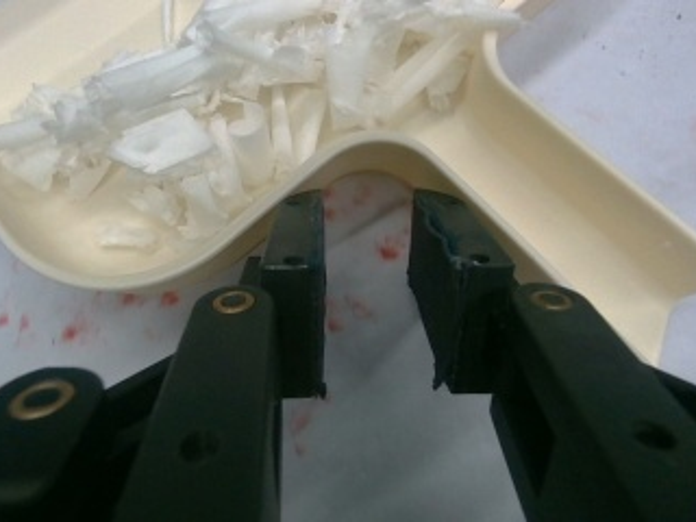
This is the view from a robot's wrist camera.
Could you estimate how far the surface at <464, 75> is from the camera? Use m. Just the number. 0.102
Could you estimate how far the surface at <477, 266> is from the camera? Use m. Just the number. 0.071
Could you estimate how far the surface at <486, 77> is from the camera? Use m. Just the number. 0.101
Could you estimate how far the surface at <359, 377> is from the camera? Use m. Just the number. 0.106
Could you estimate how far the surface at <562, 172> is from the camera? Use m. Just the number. 0.101
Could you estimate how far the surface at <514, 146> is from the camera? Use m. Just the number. 0.104
